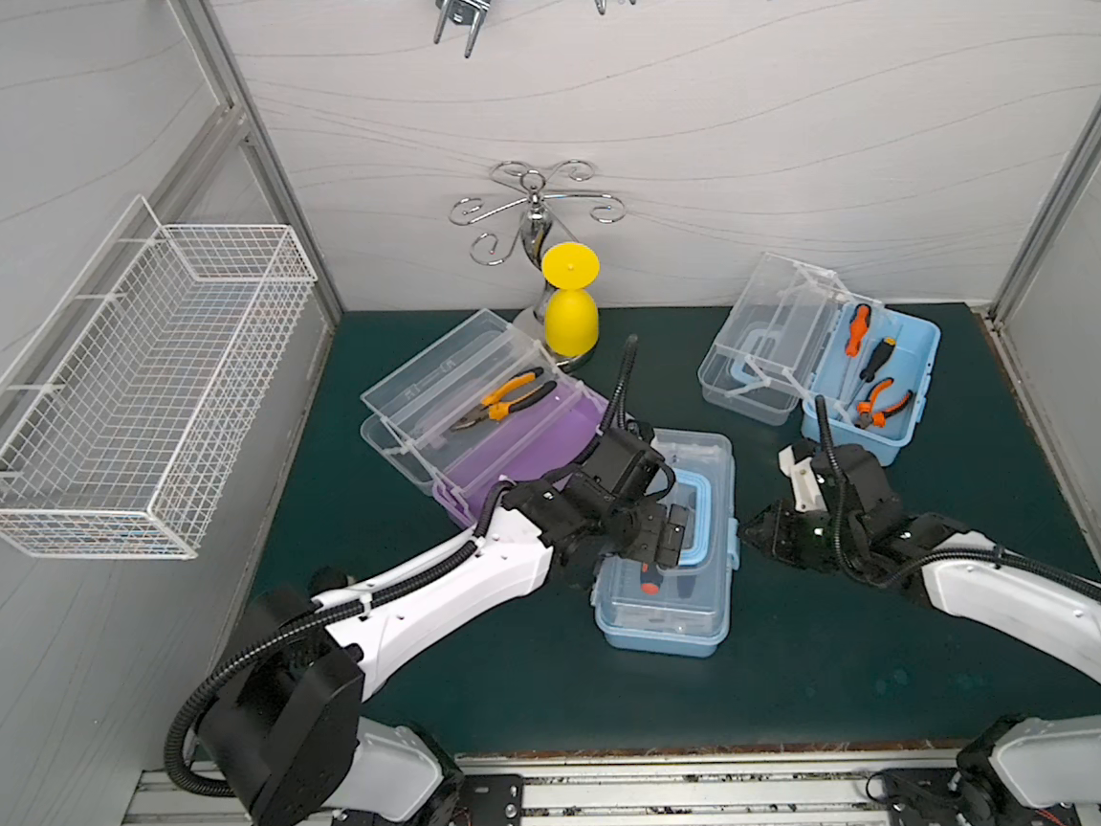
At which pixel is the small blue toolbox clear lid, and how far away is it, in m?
(769, 358), 1.039 m
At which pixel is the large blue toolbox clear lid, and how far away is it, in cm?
(640, 607), 80.5 cm
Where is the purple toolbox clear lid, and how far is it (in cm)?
(468, 392), 98.8 cm
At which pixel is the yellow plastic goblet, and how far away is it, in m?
(572, 315), 0.984 m
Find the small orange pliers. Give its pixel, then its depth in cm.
(865, 413), 109.0 cm
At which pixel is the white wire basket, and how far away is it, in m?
(123, 420), 0.695 m
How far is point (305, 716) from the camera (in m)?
0.413
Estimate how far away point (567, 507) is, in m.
0.608
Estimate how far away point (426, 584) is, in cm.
49.4
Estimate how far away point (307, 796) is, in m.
0.433
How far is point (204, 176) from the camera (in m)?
0.847
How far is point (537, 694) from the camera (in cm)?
83.1
